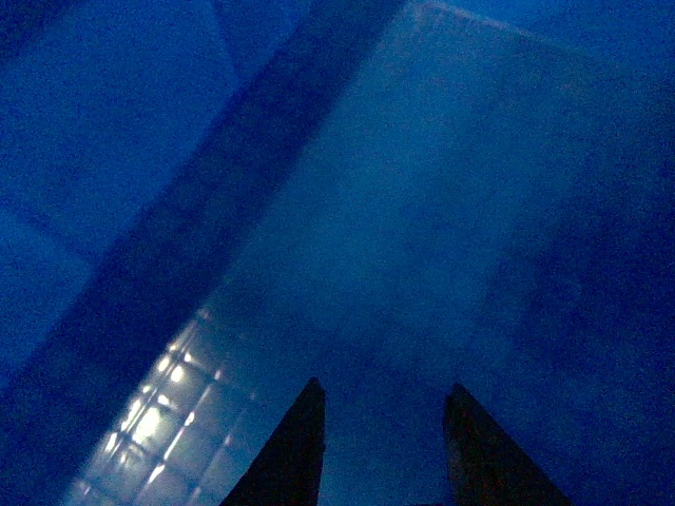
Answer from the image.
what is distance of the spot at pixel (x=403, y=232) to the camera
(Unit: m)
0.237m

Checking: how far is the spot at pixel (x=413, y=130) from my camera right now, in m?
0.262m

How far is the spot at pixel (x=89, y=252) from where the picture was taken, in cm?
22.0cm

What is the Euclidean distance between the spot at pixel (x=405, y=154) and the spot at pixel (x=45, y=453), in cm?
24.5cm

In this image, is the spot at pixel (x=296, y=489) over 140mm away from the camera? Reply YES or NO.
NO

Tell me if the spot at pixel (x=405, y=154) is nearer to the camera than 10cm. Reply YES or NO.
NO

